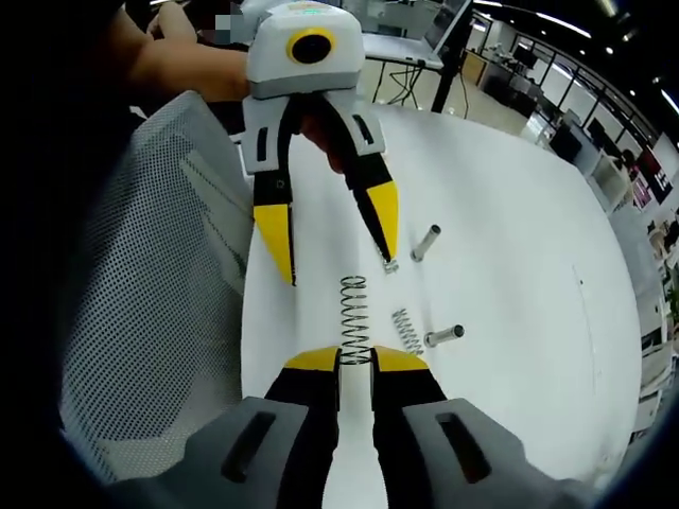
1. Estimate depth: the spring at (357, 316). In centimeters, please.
21.4
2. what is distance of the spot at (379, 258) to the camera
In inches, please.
10.0
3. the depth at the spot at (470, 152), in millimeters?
398
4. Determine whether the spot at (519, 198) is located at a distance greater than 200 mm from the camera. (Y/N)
Y
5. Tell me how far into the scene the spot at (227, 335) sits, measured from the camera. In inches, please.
8.4
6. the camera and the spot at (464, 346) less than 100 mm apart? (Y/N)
N
